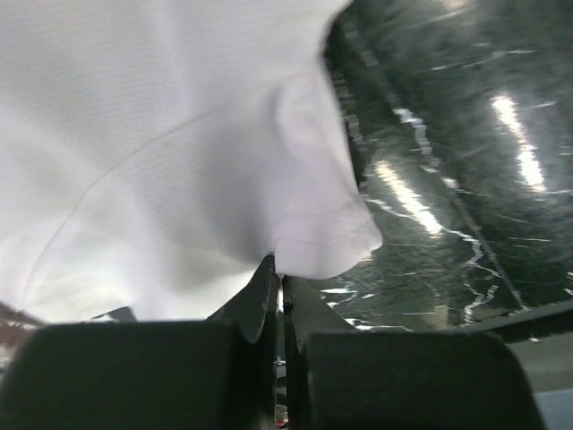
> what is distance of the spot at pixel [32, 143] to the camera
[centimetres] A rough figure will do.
10cm.
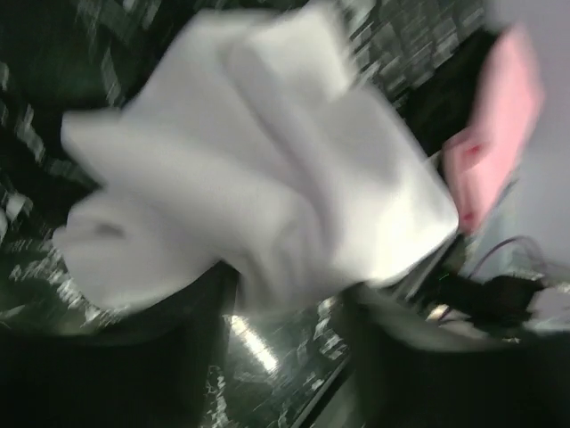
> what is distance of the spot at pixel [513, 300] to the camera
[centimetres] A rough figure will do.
46cm.
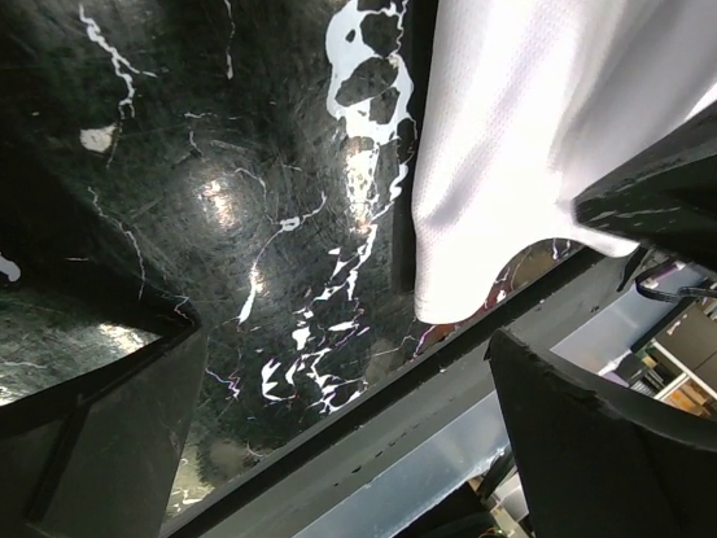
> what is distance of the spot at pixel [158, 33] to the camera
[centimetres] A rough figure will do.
9cm.
